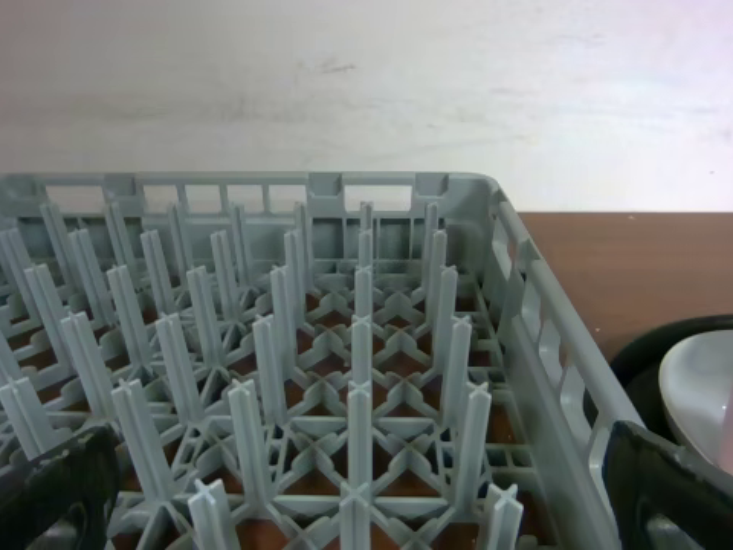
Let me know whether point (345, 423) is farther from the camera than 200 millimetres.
yes
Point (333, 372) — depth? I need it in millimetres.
336 millimetres
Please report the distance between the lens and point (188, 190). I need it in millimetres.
491 millimetres
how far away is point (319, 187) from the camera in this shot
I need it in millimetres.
451 millimetres
